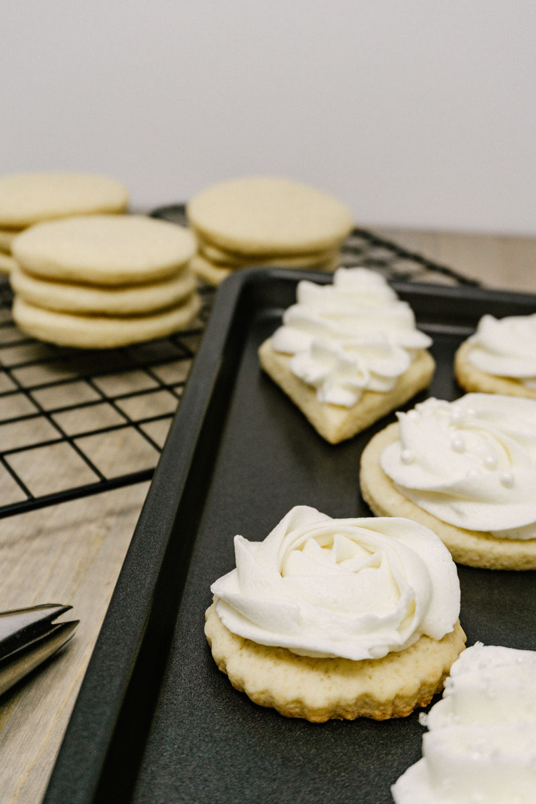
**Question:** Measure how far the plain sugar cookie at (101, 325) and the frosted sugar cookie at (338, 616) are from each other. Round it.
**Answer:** about 18 cm

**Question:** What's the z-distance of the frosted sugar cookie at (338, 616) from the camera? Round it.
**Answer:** about 26 cm

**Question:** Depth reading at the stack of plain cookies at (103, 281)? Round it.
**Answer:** about 40 cm

